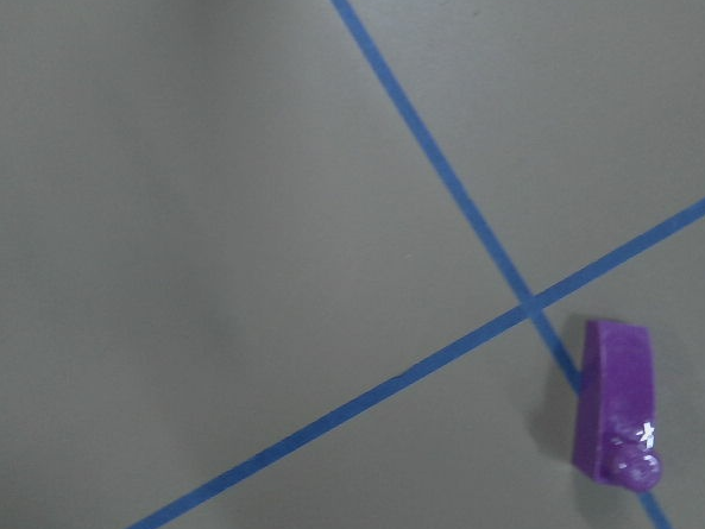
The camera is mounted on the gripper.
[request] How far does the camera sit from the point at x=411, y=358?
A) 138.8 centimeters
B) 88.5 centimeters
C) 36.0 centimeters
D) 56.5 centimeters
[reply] C
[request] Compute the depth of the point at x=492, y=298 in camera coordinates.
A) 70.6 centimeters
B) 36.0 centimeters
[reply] B
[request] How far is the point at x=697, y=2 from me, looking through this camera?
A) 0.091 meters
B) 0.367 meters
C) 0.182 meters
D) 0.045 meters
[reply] B
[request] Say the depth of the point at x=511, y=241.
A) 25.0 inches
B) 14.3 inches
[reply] B
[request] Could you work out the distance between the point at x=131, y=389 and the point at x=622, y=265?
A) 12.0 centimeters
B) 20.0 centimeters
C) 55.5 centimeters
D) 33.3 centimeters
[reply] D
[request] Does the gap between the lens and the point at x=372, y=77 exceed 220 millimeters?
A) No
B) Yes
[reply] B
